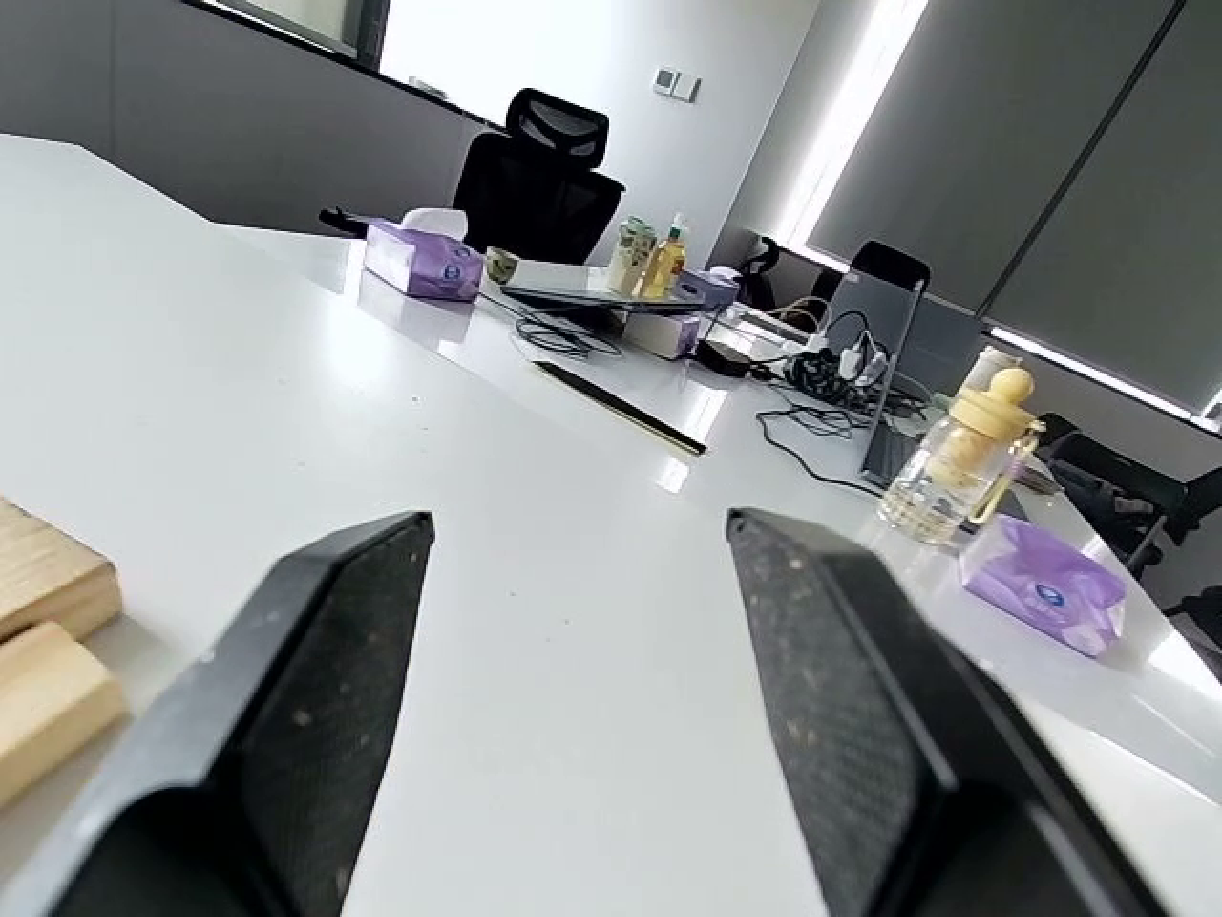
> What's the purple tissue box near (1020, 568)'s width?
8.5 centimeters.
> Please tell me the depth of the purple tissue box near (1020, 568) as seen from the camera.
53.5 centimeters.
